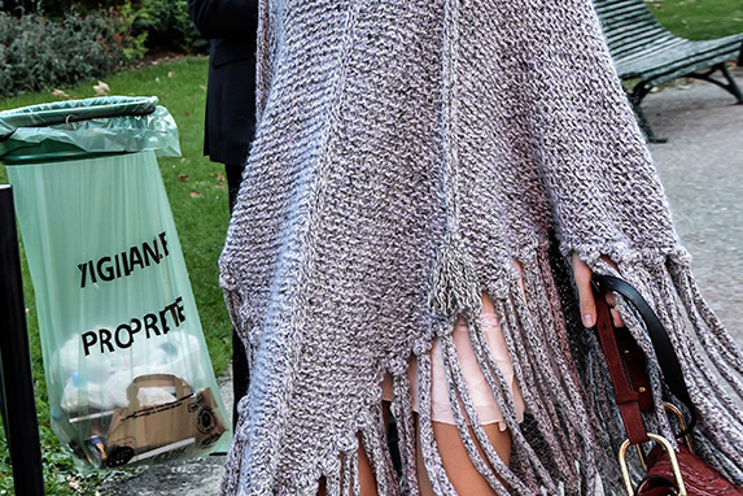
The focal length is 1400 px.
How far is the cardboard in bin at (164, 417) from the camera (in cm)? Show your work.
Endpoints: (109, 426), (225, 427)
True size: about 31.4 cm
Apparent size = sqrt((225 - 109)^2 + (427 - 426)^2) = 116 px
Distance from the camera = focal length * true size / apparent size = 1400 * 31.4 / 116 = 379.0 cm
